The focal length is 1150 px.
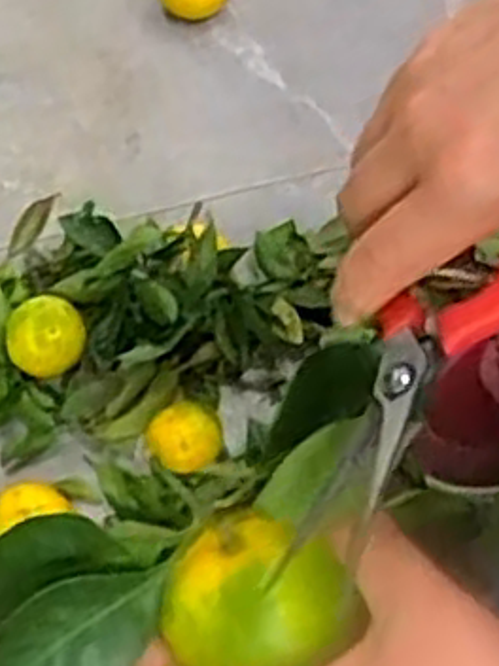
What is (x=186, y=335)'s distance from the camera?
80.3 centimetres

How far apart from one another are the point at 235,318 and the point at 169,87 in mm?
239

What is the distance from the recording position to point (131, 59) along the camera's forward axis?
37.54 inches

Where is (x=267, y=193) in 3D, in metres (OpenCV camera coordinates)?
(0.014, -0.107, 0.889)

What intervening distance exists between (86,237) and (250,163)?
0.158 m

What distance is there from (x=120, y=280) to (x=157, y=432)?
12.1cm

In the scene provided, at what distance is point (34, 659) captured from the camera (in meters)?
0.371

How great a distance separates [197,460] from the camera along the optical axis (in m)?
0.755

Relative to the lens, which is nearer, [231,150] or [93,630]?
[93,630]

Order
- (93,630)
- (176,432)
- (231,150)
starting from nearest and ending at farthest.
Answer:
1. (93,630)
2. (176,432)
3. (231,150)

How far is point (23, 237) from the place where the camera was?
87.6 cm

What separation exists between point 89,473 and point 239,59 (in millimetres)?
379

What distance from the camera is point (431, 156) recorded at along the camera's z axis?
33.2cm

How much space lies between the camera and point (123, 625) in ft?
1.247

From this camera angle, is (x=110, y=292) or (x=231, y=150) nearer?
(x=110, y=292)

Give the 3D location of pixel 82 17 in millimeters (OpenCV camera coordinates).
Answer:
(-144, -273, 973)

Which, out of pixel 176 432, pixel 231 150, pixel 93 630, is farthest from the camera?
pixel 231 150

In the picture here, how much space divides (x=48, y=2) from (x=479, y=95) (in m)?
0.741

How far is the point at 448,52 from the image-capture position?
1.123 ft

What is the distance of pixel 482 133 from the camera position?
0.327 meters

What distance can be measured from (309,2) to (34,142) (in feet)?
0.870

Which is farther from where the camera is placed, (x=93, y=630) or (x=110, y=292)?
(x=110, y=292)

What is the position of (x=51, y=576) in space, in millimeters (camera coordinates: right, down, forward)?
(-66, 81, 389)
